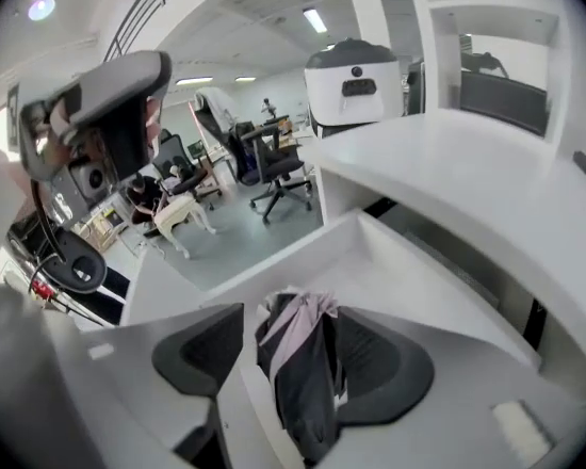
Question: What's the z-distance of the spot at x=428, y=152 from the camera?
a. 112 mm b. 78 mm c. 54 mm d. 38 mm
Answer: a. 112 mm

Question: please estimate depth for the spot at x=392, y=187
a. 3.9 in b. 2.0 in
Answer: a. 3.9 in

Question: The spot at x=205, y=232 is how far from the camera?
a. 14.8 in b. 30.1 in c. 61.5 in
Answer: c. 61.5 in

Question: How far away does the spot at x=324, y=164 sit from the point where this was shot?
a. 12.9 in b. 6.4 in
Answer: b. 6.4 in

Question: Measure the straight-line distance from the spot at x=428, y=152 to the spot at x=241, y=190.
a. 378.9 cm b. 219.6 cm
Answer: b. 219.6 cm

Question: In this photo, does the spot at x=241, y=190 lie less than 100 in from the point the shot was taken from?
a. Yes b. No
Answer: a. Yes

